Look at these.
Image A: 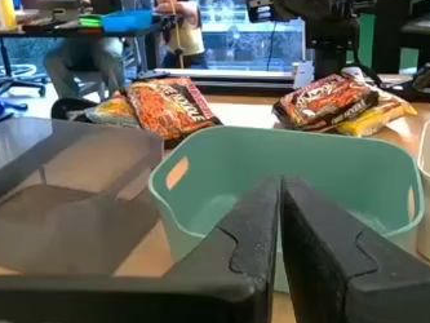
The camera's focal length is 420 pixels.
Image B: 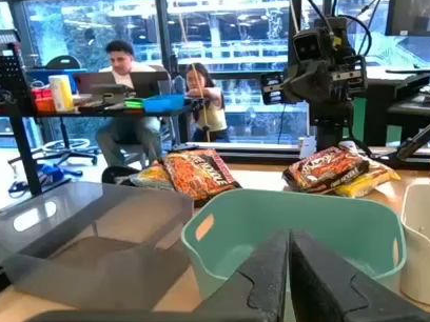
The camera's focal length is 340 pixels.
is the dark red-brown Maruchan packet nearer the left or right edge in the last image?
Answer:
right
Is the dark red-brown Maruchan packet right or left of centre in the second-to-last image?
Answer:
right
